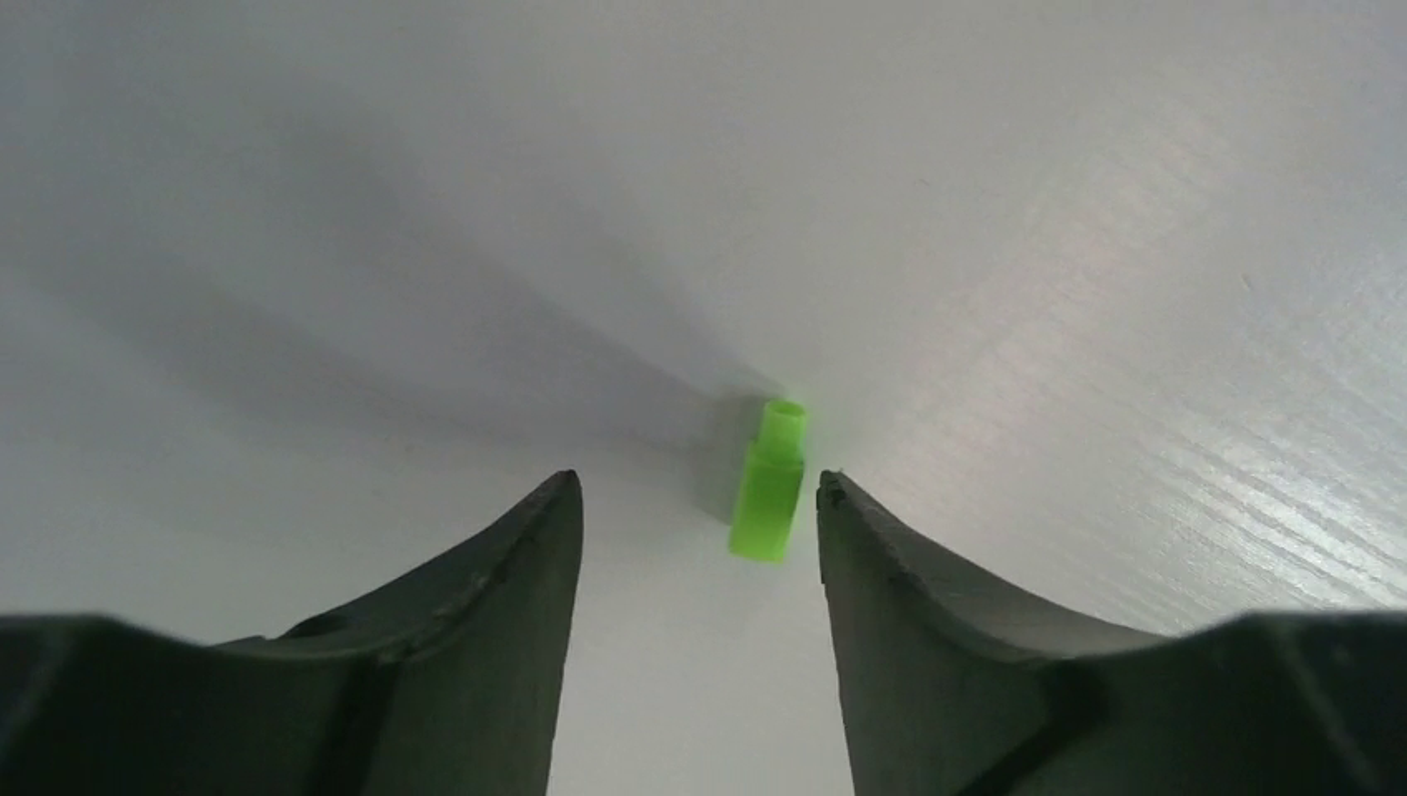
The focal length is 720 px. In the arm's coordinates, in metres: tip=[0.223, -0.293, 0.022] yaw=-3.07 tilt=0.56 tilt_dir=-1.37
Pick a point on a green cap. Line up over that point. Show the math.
Green cap: at (764, 509)
Spot straight below the gripper: (703, 463)
Error right in the image ≈ 0.014 m
Error up in the image ≈ -0.007 m
Image right, in the arm's axes = (cos(yaw), sin(yaw)) = (cos(-3.07), sin(-3.07)) = (-0.997, -0.072)
Image up, in the arm's axes = (-sin(yaw), cos(yaw)) = (0.072, -0.997)
Move = error right * image right + error up * image up = 0.014 * (-0.997, -0.072) + (-0.007) * (0.072, -0.997) = (-0.014, 0.006) m
New position = tip + move = (0.223, -0.293) + (-0.014, 0.006) = (0.209, -0.287) m
Distance to move = sqrt((-0.014)^2 + 0.006^2) = 0.015 m
Lined up before moving (within 0.02 m)? 0.015 < 0.02, so yes
